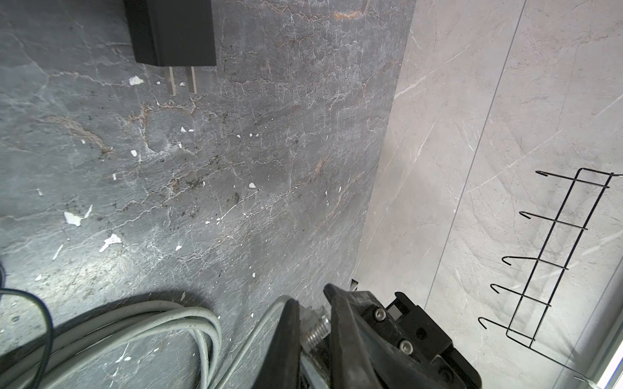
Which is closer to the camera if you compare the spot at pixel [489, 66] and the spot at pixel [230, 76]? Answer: The spot at pixel [230, 76]
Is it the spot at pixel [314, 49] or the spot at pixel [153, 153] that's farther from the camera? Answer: The spot at pixel [314, 49]
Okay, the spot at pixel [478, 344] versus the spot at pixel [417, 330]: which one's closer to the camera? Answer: The spot at pixel [417, 330]
